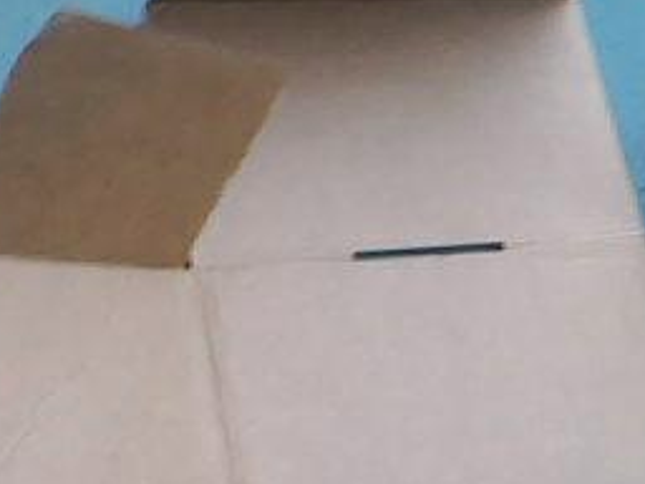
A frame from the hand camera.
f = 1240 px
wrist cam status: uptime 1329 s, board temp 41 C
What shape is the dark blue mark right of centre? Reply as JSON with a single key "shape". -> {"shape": "long thin rectangle"}
camera to the box at (479, 427) distance pls -> 44.0cm.
20cm — is pixel (369, 452) closer than that to the camera? -> No.
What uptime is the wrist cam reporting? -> 1329 s
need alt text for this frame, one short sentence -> Pale opened-out cardboard with a brown flap and a narrow dark slot, against a blue background.
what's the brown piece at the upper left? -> It looks like a folded flap of cardboard.
